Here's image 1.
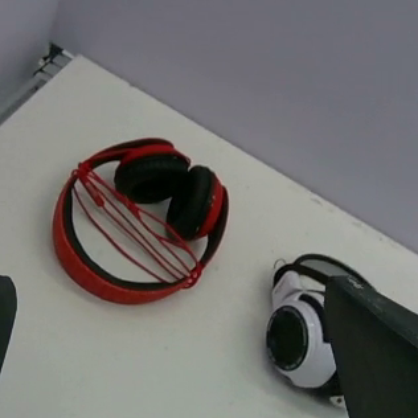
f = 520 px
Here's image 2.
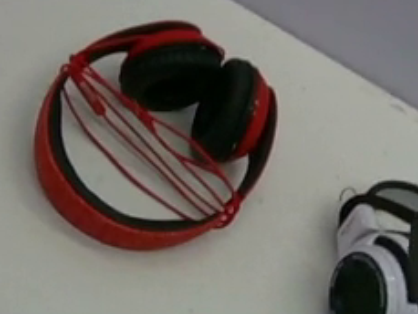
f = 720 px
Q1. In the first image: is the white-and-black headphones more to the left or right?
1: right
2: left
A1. 1

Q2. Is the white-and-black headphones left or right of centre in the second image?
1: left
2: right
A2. 2

